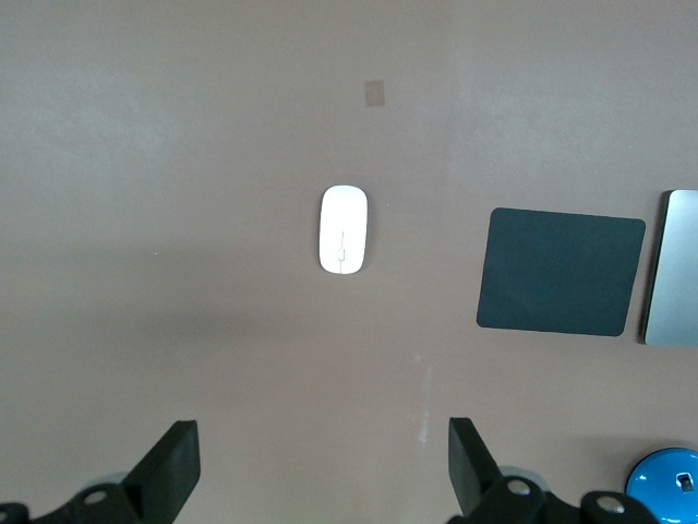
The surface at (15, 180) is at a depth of fifty-three centimetres.
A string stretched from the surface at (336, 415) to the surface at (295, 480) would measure twelve centimetres.
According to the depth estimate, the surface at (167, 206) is fifty-four centimetres from the camera.
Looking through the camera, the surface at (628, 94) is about fifty-two centimetres away.
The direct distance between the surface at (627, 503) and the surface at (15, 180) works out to sixty-eight centimetres.
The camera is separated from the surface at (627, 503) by nine centimetres.
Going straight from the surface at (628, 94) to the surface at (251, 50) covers forty-seven centimetres.
